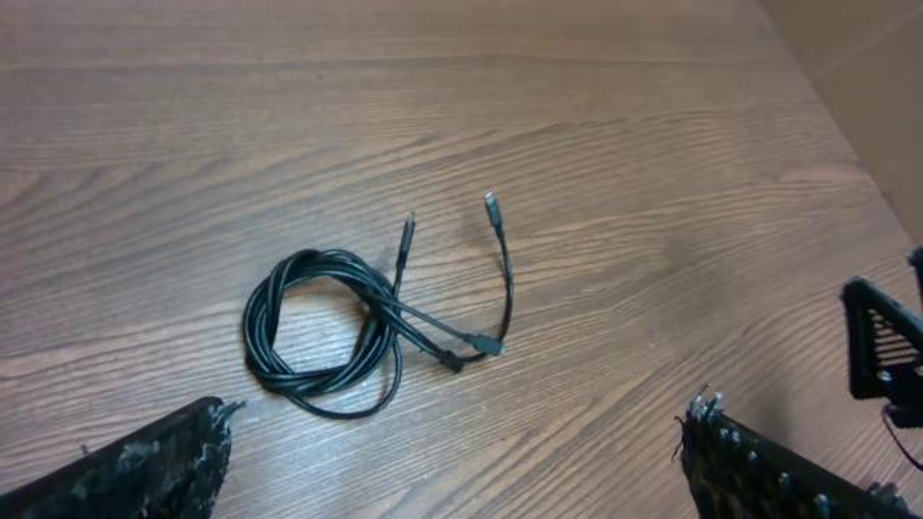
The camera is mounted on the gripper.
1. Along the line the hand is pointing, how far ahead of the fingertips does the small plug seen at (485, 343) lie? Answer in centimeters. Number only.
22.2
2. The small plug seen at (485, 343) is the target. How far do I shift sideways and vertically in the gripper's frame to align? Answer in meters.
right: 0.017 / down: 0.142
